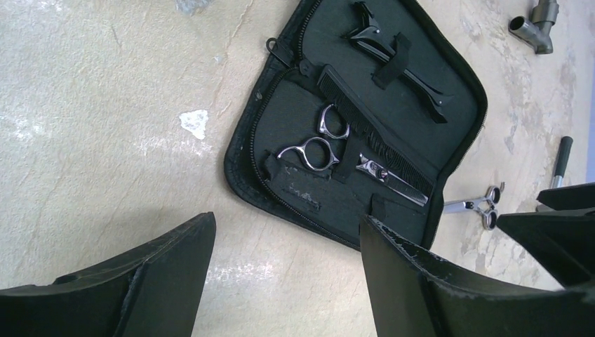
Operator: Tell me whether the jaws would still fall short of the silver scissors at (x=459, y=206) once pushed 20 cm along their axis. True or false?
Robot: False
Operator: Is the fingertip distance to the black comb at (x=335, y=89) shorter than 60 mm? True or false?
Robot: False
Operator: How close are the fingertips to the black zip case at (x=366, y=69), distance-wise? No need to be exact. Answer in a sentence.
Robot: Right now, the black zip case at (x=366, y=69) is 14 cm from the gripper tips.
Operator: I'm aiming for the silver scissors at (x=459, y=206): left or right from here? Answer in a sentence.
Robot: In the photo, the silver scissors at (x=459, y=206) is found to the right of the gripper.
